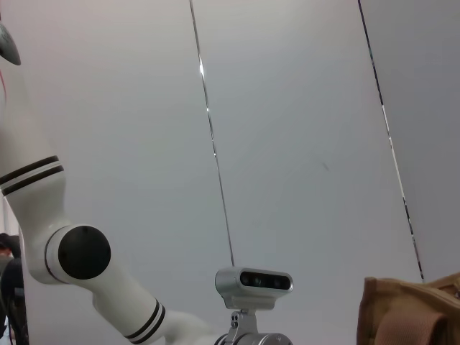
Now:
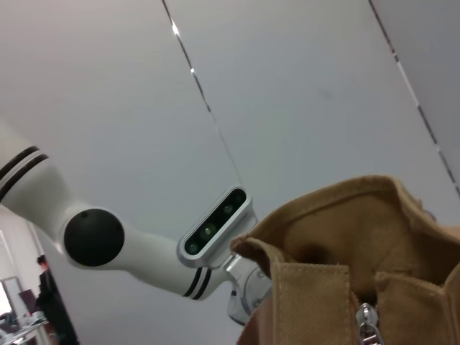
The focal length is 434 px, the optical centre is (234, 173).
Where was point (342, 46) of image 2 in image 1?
[347, 124]
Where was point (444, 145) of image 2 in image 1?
[419, 237]
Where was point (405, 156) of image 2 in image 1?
[382, 237]
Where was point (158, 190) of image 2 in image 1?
[147, 213]
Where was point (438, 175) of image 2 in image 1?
[408, 263]
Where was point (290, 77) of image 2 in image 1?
[295, 139]
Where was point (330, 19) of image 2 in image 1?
[341, 98]
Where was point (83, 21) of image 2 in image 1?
[119, 40]
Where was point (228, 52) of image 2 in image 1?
[244, 103]
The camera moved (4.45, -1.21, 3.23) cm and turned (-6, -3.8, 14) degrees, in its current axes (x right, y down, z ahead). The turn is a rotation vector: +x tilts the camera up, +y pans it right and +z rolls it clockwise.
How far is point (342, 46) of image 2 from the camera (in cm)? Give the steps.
Match in image 1: (347, 124)
Lens distortion: small
Without the rotation = (347, 124) rotated by (6, 3.8, -14) degrees = (359, 46)
Shift in x = 359 - 342 = 17 px
Pixels from centre = 359 - 234 = 125 px
Depth = (focal length · move right - pixels from centre · move ahead) / shift = (434 · 4.45 - 125 · 3.23) / 17 = (1931.3 - 403.75) / 17 = 1527.55 / 17 = 89.9 cm
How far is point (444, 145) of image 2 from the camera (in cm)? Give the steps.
Match in image 1: (419, 237)
Lens distortion: small
Without the rotation = (419, 237) rotated by (6, 3.8, -14) degrees = (458, 142)
Shift in x = 458 - 444 = 14 px
Pixels from centre = 458 - 234 = 224 px
Depth = (focal length · move right - pixels from centre · move ahead) / shift = (434 · 4.45 - 224 · 3.23) / 14 = (1931.3 - 723.52) / 14 = 1207.78 / 14 = 86.3 cm
